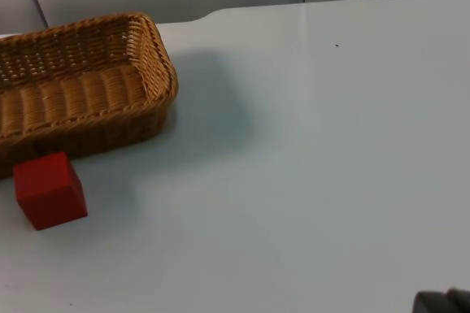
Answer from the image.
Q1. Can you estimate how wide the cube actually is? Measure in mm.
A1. 61 millimetres

